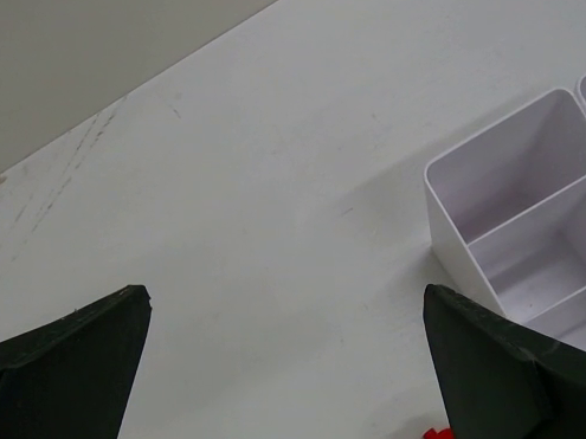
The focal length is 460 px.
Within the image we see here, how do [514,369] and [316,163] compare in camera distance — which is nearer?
[514,369]

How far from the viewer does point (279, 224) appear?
1.411ft

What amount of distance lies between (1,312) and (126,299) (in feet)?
1.45

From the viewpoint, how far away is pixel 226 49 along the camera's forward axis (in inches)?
20.89

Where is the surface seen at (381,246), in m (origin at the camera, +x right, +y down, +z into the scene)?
(0.076, 0.024, 0.395)

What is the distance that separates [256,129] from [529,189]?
0.26 m

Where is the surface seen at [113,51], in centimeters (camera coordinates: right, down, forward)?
(-18.9, -17.6, 49.8)

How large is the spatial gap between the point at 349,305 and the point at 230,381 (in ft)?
0.40

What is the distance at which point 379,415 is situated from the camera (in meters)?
0.34

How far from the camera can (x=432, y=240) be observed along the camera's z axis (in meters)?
0.36

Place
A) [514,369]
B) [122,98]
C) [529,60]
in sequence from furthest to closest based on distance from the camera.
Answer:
[122,98] > [529,60] > [514,369]

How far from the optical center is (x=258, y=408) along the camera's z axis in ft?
1.22

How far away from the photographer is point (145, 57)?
521mm

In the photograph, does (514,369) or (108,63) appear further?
(108,63)

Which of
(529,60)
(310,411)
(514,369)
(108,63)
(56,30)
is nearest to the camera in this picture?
(514,369)

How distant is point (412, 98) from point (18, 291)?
1.473 feet

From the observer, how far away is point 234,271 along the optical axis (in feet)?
1.40

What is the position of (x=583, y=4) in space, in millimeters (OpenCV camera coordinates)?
(267, -198, 428)

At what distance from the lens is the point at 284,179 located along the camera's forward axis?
1.467ft

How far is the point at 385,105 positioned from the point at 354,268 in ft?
0.53

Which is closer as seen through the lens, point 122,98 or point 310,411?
point 310,411

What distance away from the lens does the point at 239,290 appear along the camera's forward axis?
41.7 cm

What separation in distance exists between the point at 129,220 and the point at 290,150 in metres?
0.18
